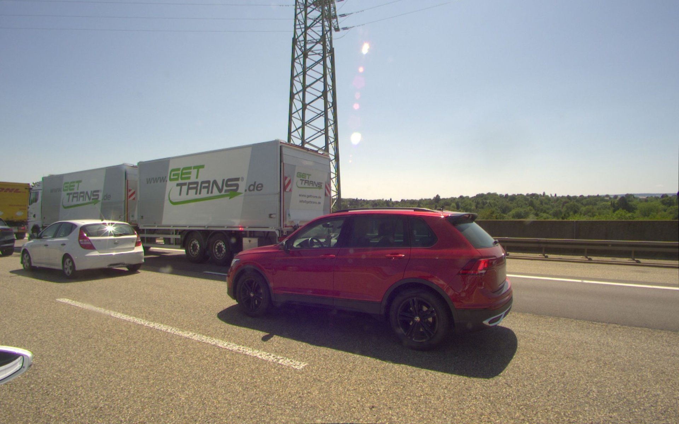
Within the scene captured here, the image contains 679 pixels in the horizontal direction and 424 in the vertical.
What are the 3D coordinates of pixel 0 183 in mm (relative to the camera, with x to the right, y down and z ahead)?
(-24081, -2416, 24668)

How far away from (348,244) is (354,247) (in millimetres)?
124

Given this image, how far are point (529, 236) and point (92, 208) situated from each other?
748 inches

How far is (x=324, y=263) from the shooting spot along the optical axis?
4658mm

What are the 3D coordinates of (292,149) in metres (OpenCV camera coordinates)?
(-1.38, -1.94, 10.11)

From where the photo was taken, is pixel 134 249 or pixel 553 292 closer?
pixel 553 292

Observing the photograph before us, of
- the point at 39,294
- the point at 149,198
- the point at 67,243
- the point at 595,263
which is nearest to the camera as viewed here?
the point at 39,294

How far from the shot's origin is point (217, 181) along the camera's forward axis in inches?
443

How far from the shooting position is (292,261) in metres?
5.00

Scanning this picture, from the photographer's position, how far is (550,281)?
8.59 meters

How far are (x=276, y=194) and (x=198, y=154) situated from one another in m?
3.96

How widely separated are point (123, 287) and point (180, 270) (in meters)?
2.41

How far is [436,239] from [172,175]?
1116 centimetres

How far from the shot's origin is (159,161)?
12767mm

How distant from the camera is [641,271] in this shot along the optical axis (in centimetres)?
1048

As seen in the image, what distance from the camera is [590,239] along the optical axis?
1322 centimetres

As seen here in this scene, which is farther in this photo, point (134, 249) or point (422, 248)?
point (134, 249)

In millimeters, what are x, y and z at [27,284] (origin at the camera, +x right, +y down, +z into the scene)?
(-7195, 1455, 7989)

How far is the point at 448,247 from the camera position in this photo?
13.1ft

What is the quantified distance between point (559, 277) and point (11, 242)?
19841 mm

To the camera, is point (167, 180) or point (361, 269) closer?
point (361, 269)

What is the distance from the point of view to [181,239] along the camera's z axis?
47.6ft

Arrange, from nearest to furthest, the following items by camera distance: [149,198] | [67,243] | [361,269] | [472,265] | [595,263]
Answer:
[472,265] < [361,269] < [67,243] < [595,263] < [149,198]
